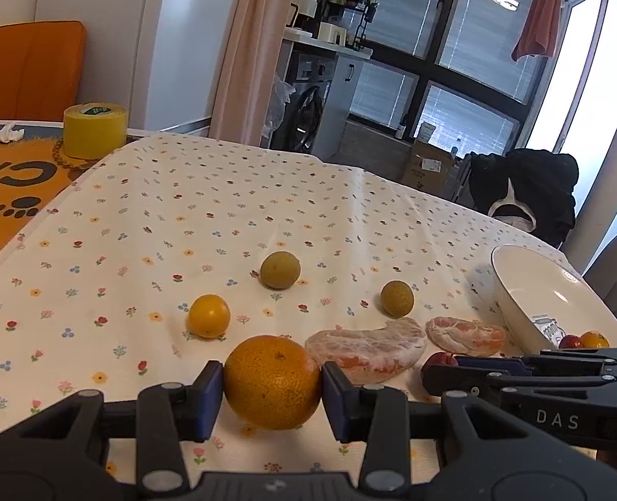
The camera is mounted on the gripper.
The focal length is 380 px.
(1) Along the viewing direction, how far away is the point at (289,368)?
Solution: Approx. 138 mm
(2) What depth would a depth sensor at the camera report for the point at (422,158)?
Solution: Approx. 2432 mm
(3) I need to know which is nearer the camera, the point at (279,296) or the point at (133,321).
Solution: The point at (133,321)
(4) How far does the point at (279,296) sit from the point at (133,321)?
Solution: Approx. 102 mm
